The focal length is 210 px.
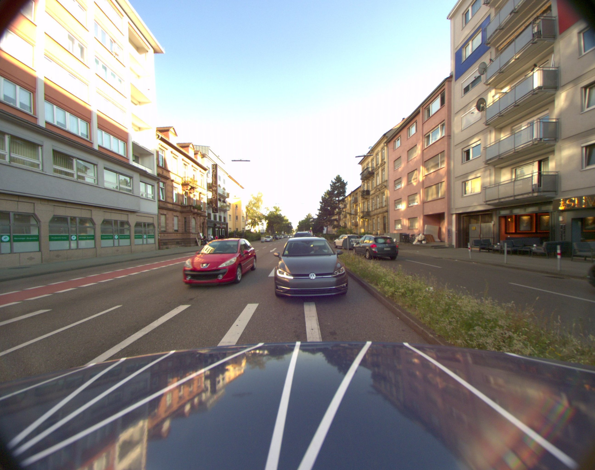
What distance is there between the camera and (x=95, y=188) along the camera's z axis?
15.7 metres

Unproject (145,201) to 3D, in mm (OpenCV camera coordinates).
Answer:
(-15646, -3689, 21355)

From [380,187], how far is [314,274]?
33.7 meters

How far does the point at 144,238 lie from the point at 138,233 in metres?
0.73

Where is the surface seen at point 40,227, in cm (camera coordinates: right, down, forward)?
(-1567, -62, 1267)

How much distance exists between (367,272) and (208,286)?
5.13 m

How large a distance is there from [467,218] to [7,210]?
3135 cm

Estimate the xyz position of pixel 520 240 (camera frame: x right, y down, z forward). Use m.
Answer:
(14.84, 0.20, 13.95)

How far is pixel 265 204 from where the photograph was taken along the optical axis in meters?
58.4

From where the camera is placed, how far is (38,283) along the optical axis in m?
8.80

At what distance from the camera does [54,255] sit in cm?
1339

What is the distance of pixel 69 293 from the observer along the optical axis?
685 centimetres

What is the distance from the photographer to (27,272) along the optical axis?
10531mm

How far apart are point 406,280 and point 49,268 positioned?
18032mm

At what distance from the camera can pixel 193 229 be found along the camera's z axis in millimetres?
29738

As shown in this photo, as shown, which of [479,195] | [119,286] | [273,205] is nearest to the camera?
[119,286]

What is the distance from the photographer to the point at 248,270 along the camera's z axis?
8.26 meters

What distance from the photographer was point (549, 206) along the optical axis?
470 inches

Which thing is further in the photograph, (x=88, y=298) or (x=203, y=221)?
(x=203, y=221)

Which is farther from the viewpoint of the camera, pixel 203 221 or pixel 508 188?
pixel 203 221

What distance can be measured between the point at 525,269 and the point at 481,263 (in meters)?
1.93

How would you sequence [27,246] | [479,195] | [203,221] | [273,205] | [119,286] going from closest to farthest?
[119,286] → [27,246] → [479,195] → [203,221] → [273,205]
